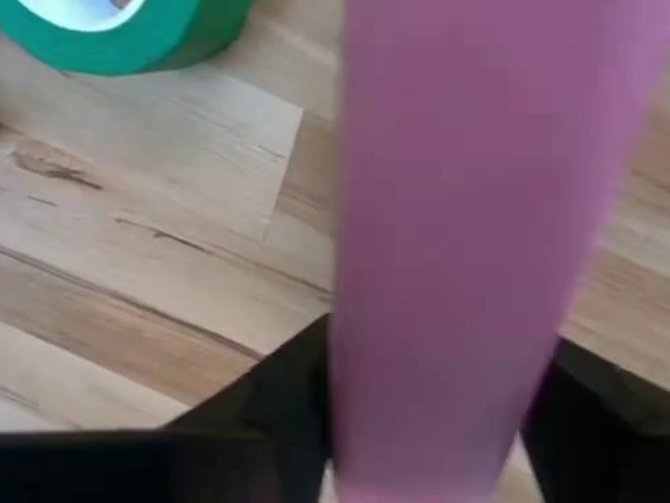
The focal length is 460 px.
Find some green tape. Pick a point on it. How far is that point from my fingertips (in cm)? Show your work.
Where the fingertips would meet: at (426, 330), depth ≈ 10.9 cm
Green tape: at (165, 34), depth ≈ 9.7 cm
Ahead = object depth − fingertip depth = 9.7 − 10.9 = -1.2 cm
Right of the fingertips ≈ -5.7 cm
Down from the fingertips ≈ -6.5 cm
Total distance = √(ahead² + right² + down²) = √((-1.2)² + (-5.7)² + (-6.5)²) = 8.7 cm
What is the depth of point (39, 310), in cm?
17.6
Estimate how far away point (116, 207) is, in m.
0.148
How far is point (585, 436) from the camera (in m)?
0.069
